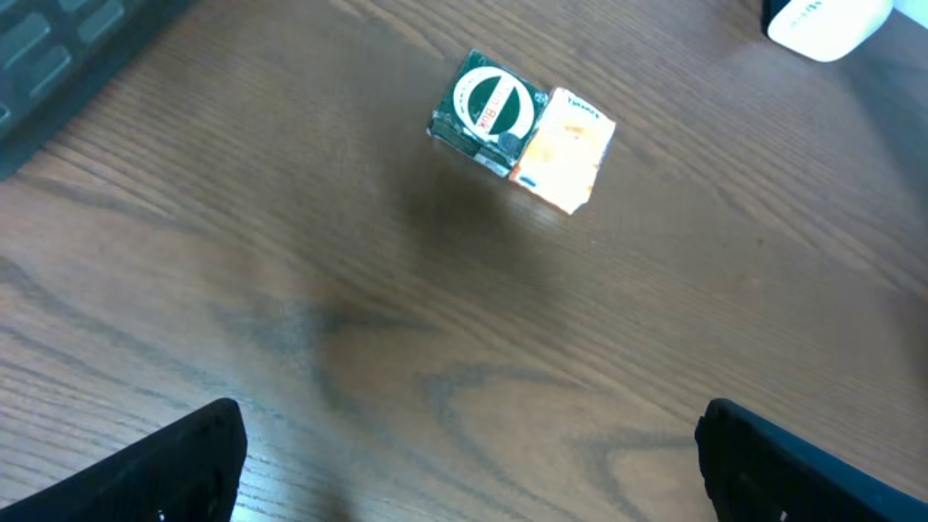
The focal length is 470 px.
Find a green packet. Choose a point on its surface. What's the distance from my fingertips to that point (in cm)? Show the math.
Where the fingertips would meet: at (462, 428), depth ≈ 9.5 cm
Green packet: at (490, 108), depth ≈ 30.7 cm
Forward = object depth − fingertip depth = 30.7 − 9.5 = 21.2 cm
Right of the fingertips ≈ 1.6 cm
Down from the fingertips ≈ -13.4 cm
Straight-line distance = √(forward² + right² + down²) = √(21.2² + 1.6² + (-13.4)²) = 25.1 cm
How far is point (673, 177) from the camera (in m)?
0.373
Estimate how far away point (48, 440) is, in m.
0.220
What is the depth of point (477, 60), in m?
0.315
